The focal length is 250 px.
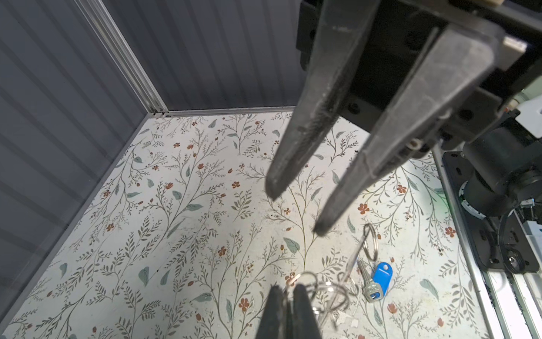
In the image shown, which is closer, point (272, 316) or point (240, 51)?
point (272, 316)

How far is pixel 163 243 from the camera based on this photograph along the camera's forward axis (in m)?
0.47

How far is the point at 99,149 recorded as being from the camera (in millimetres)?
630

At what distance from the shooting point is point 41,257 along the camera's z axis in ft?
1.71

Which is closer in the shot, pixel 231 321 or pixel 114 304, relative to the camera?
pixel 231 321

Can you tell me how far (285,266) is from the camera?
0.40 metres

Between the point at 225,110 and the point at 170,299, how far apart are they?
42.6 centimetres

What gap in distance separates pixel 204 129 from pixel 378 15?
23.15 inches

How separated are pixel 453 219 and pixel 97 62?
805mm

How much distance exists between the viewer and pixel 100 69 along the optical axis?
0.62 metres

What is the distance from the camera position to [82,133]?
0.59 metres

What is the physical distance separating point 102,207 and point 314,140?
23.36 inches

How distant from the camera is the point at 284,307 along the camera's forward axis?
0.09 metres

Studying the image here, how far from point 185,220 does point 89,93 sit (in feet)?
1.24

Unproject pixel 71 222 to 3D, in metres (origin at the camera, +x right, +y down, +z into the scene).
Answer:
(-0.430, 0.105, 0.575)

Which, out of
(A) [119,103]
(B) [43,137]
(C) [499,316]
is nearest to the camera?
(C) [499,316]

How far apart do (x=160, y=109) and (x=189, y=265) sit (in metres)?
0.52

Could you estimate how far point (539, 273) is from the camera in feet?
1.03

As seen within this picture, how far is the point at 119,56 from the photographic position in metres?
0.66

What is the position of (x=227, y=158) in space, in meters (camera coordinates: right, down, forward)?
(-0.094, -0.025, 0.565)

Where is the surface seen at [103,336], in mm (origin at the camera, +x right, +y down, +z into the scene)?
(-246, 230, 397)

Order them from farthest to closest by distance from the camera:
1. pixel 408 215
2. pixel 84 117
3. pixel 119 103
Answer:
pixel 119 103 → pixel 84 117 → pixel 408 215

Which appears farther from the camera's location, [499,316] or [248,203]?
[248,203]
